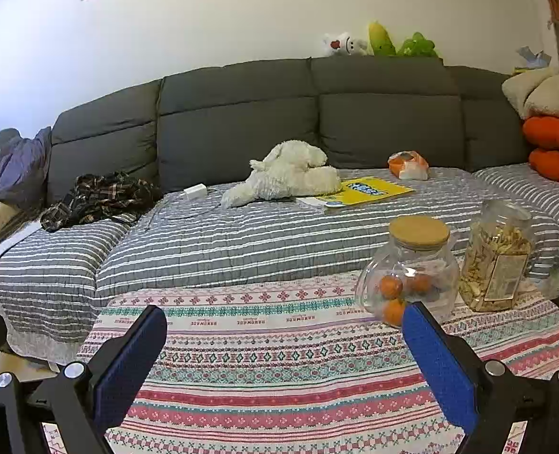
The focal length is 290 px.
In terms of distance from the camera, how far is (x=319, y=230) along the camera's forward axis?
0.525 meters

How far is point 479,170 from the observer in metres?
0.909

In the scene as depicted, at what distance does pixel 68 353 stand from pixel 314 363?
66.8 cm

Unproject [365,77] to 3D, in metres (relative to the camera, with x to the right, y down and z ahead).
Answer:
(0.313, -0.552, 0.948)

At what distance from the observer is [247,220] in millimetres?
597

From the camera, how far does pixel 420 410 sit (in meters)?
0.234

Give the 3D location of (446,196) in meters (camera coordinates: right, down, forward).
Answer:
(0.393, -0.071, 0.610)

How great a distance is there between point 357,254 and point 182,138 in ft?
2.431

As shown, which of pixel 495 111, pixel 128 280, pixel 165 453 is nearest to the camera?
pixel 165 453

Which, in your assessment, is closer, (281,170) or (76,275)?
(76,275)

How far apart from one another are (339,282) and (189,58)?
3.575ft

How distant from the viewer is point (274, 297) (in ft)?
1.461

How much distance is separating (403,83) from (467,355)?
111.0cm

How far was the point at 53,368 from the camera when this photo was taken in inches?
24.45

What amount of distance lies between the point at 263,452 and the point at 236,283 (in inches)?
12.04

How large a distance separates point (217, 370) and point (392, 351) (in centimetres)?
21.7

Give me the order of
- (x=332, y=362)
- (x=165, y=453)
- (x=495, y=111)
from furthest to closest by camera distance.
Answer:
(x=495, y=111) → (x=332, y=362) → (x=165, y=453)

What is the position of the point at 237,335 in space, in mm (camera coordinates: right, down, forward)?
(-59, 151, 385)

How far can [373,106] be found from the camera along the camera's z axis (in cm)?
92.9

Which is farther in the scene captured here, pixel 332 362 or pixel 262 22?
pixel 262 22

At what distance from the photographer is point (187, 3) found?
3.130ft

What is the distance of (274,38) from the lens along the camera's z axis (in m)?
1.026
